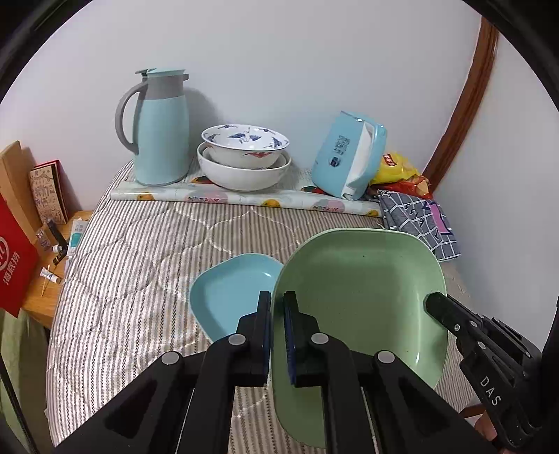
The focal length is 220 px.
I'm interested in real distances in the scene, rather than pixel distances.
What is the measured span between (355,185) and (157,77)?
0.450 metres

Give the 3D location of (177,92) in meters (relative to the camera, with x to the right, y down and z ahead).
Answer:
(-0.181, -0.277, 0.291)

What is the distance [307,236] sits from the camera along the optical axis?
0.394m

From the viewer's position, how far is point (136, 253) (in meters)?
0.289

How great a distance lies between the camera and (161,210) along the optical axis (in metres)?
0.355

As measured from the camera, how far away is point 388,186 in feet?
1.759

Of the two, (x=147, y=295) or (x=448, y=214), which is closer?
(x=147, y=295)

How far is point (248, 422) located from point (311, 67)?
0.653 m

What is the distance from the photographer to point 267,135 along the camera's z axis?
0.457 m

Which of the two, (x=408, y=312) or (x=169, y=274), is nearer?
(x=408, y=312)

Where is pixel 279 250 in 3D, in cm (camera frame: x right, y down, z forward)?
(0.5, 1.3, 35.6)

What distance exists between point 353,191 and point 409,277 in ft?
1.157

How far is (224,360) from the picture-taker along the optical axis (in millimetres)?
66

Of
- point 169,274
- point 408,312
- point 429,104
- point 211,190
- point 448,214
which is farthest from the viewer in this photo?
point 448,214

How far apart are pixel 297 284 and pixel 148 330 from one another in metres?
0.213

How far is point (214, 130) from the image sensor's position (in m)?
0.415

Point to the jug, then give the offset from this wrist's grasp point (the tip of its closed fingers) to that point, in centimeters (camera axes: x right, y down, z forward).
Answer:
(157, 129), offset (-21.6, -24.2, 17.9)

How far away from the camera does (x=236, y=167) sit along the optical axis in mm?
368
